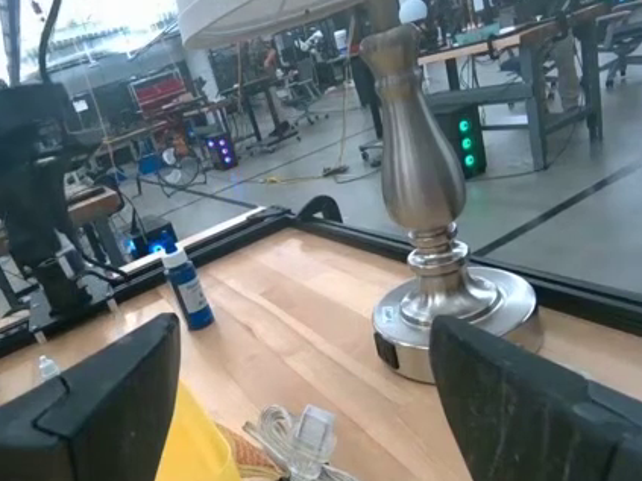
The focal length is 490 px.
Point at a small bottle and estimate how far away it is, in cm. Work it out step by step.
Pixel: (181, 270)
Edges: (171, 252), (205, 327)
Size in the image = √((205 - 171)² + (327 - 252)²) = 82 px
Real size ≈ 9.7 cm
Depth = focal length · real size / size in the image = 490 · 9.7 / 82 = 58.0 cm
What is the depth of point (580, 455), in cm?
6.5
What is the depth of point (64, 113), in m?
0.45
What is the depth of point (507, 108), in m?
3.59
